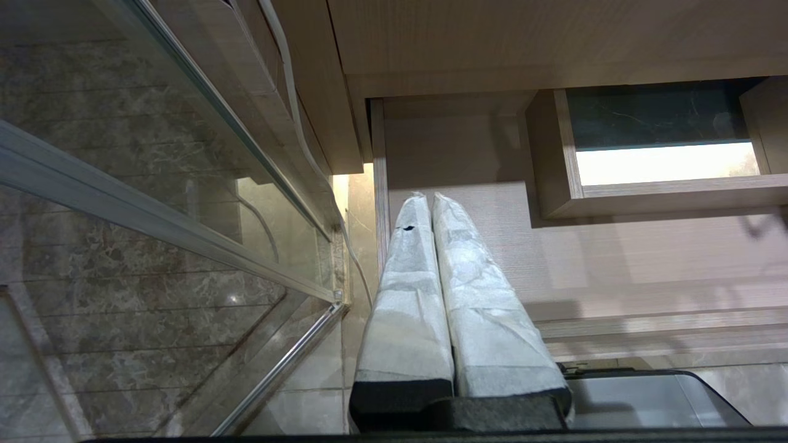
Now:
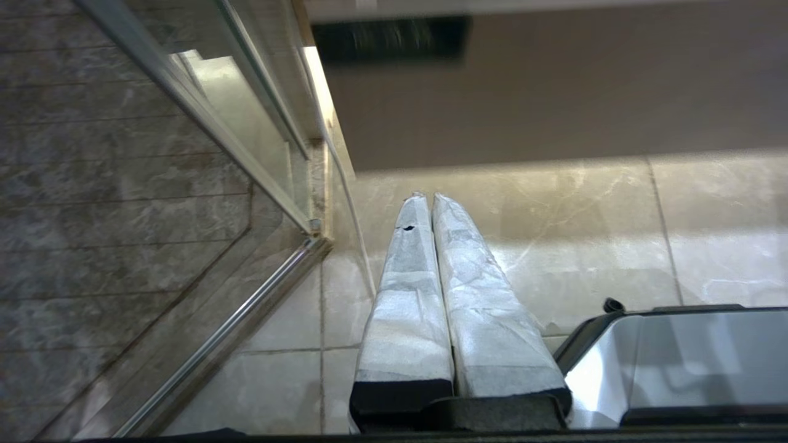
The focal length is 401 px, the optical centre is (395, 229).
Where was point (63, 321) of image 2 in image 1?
[147, 368]
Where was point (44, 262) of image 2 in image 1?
[129, 321]
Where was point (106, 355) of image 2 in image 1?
[181, 394]
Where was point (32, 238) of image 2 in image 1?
[119, 302]
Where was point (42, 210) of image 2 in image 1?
[125, 279]
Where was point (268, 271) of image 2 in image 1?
[302, 329]
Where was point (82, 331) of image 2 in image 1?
[162, 376]
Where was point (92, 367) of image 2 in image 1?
[171, 403]
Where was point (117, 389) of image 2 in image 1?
[191, 420]
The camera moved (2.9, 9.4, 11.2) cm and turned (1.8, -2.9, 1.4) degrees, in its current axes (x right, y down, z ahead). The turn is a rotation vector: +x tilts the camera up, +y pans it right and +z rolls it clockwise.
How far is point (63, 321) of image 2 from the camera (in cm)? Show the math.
Match in image 1: (147, 368)
Lens distortion: small
Without the rotation = (147, 368) rotated by (-1.8, 2.9, -1.4) degrees = (175, 384)
Parallax in x = 175 - 63 = 112 px
Pixels from centre = 175 - 395 = -220 px
Depth = (focal length * move right - pixels from centre * move ahead) / parallax = (401 * 2.9 - (-220) * 11.2) / 112 = (1162.9 - (-2464)) / 112 = 3626.9 / 112 = 32.4 cm
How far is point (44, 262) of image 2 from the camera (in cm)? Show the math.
Match in image 1: (129, 321)
Lens distortion: small
Without the rotation = (129, 321) rotated by (-1.8, 2.9, -1.4) degrees = (158, 337)
Parallax in x = 158 - 44 = 114 px
Pixels from centre = 158 - 395 = -237 px
Depth = (focal length * move right - pixels from centre * move ahead) / parallax = (401 * 2.9 - (-237) * 11.2) / 114 = (1162.9 - (-2654.4)) / 114 = 3817.3 / 114 = 33.5 cm
